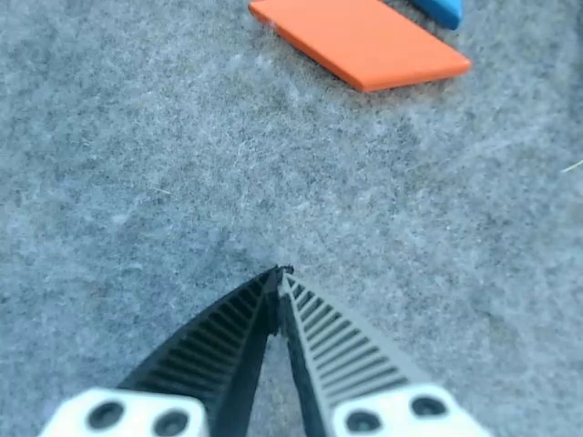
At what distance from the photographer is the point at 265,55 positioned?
0.474ft

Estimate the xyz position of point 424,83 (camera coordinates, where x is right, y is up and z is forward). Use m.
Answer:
(0.045, 0.046, 0.139)

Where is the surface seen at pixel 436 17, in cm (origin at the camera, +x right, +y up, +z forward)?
(4.8, 6.7, 13.7)

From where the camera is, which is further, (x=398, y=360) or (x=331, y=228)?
(x=331, y=228)

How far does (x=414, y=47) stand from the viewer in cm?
13.1

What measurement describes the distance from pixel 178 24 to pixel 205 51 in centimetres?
1.5

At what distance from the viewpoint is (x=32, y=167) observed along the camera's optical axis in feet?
0.49

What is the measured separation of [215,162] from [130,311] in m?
0.06

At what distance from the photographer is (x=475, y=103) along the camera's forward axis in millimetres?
136

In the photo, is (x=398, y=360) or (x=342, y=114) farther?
(x=342, y=114)

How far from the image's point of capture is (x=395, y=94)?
13.9cm

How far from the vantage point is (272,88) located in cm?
14.3

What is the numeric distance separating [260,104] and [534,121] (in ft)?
0.30

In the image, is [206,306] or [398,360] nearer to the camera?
[398,360]

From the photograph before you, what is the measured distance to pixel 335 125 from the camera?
14.0 centimetres

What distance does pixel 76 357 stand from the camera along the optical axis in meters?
0.14

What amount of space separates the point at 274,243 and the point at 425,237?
0.05 metres

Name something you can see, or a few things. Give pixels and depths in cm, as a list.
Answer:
- orange parallelogram [362, 40]: 13.2 cm
